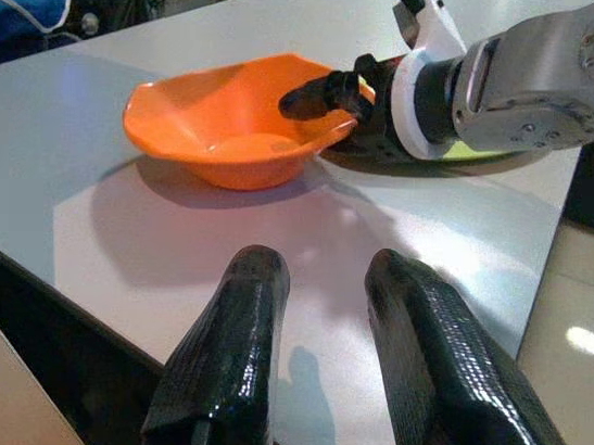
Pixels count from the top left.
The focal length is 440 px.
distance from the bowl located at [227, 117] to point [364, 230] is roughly 17.2cm
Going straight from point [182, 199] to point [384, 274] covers 27.4cm.
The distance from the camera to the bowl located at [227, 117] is 39.4cm.
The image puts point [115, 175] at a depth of 36.7cm.
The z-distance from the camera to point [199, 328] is 7.0cm.
